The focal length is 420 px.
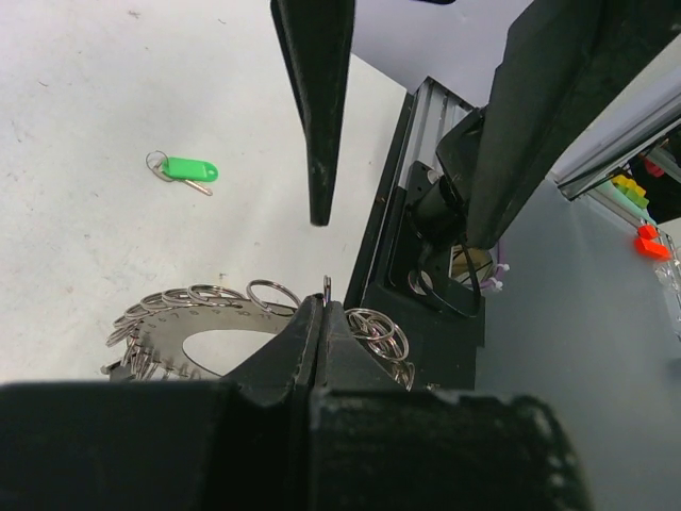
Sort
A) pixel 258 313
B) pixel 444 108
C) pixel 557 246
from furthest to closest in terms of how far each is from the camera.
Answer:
pixel 444 108 → pixel 557 246 → pixel 258 313

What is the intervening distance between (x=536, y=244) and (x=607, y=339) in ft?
0.500

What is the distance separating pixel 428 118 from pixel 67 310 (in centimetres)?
51.6

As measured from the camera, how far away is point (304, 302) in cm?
13.7

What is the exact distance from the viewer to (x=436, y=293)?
431mm

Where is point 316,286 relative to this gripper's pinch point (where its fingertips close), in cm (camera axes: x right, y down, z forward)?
(-1.5, 0.7, 22.9)

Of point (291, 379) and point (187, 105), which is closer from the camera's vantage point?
point (291, 379)

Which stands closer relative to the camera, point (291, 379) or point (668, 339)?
point (291, 379)

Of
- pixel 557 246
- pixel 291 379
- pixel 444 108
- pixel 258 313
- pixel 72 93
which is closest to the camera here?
pixel 291 379

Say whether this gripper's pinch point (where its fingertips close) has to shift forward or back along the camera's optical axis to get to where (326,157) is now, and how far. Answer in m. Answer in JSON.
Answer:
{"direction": "back", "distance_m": 0.036}

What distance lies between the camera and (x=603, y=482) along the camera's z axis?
16.57 inches

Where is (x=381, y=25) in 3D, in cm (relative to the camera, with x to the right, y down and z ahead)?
(6.4, -34.8, 61.4)

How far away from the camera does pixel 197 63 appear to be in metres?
0.448

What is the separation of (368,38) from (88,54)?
401 millimetres

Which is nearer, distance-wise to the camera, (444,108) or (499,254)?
(499,254)

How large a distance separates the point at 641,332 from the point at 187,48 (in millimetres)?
700

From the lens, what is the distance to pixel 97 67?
38.4 cm

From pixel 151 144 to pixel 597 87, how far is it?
0.361 meters

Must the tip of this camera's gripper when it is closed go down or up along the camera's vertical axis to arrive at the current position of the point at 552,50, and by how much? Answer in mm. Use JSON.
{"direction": "up", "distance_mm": 70}

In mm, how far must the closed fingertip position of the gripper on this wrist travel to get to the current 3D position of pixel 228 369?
186

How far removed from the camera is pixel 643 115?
0.589 meters

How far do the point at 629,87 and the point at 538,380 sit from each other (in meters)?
0.437

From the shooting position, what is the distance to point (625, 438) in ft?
1.535

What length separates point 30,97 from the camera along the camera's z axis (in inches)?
13.38

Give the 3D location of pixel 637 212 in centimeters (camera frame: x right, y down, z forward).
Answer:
(57.6, -9.2, 79.5)

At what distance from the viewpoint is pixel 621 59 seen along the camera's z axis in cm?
9.4

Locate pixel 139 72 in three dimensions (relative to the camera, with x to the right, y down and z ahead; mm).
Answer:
(-194, -183, 405)
